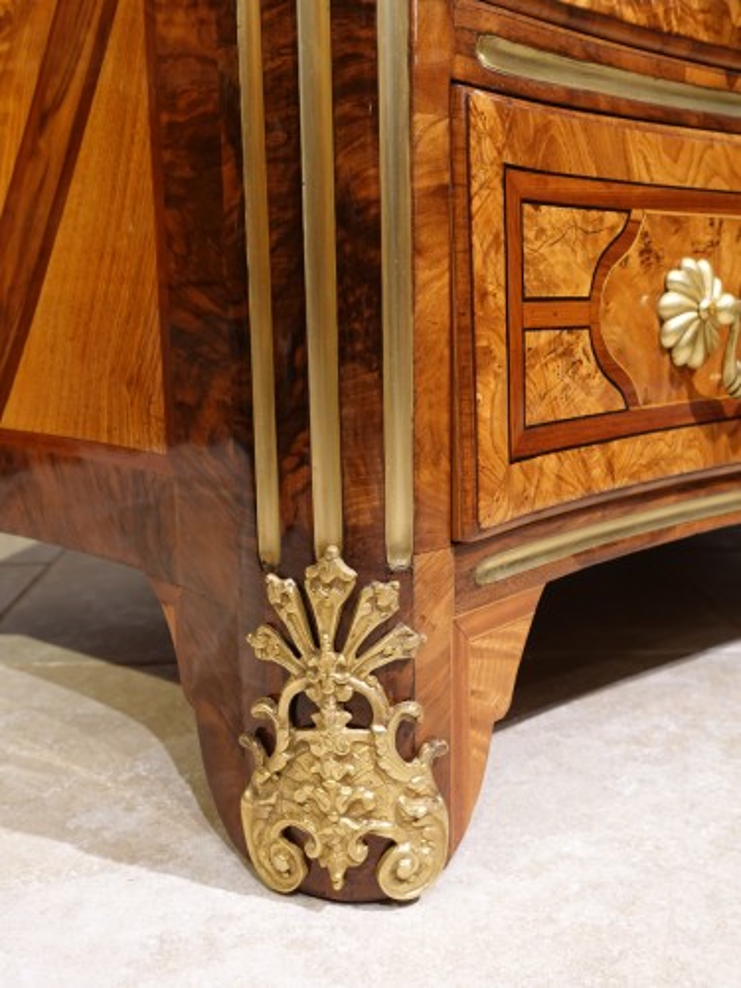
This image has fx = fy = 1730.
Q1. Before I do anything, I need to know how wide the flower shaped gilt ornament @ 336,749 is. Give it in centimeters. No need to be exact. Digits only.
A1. 9

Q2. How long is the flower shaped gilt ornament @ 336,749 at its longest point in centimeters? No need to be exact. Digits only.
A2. 15

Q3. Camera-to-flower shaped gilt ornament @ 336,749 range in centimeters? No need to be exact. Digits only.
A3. 78

